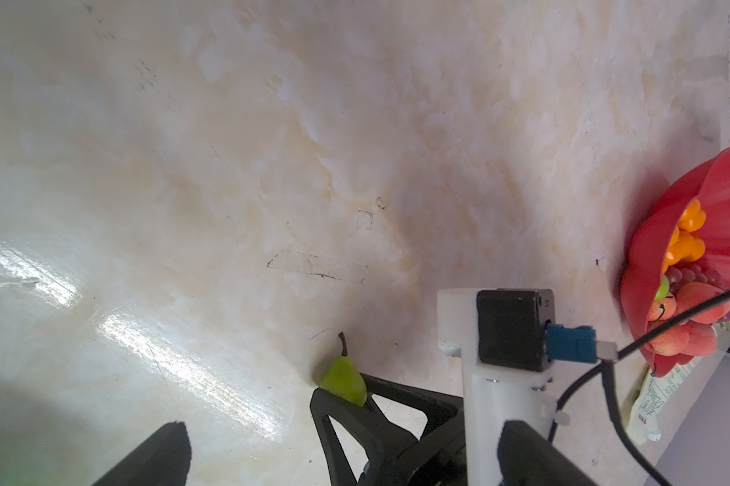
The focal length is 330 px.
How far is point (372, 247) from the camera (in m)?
0.23
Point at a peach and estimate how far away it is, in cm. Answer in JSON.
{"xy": [701, 346], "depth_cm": 39.7}
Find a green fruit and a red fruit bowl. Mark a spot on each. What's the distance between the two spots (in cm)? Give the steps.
Green fruit: at (344, 383), depth ≈ 21.6 cm
Red fruit bowl: at (720, 182), depth ≈ 38.6 cm
Offset across the image ≈ 47.1 cm
Depth offset = 38.6 - 21.6 = 17.0 cm
Total distance = √(offset across the image² + depth offset²) = √(47.1² + 17.0²) = 50.1 cm
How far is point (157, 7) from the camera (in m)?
0.15
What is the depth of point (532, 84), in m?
0.26
